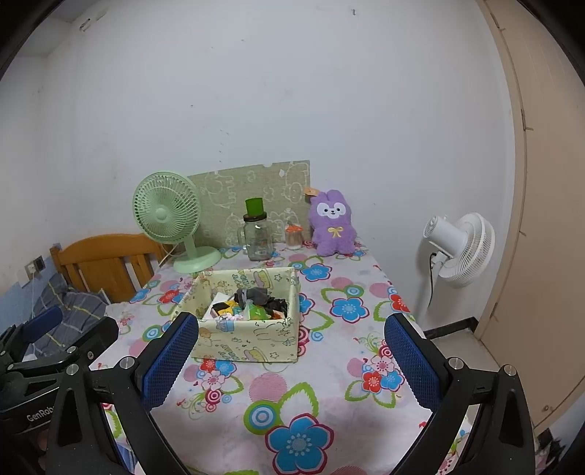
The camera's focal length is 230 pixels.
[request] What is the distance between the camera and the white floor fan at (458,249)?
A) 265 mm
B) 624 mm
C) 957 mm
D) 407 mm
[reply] B
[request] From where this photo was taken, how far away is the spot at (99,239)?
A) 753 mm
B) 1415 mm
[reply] A
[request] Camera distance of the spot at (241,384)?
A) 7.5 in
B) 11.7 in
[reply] B
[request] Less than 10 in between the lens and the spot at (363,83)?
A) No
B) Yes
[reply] A
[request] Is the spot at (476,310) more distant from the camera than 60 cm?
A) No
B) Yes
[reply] B
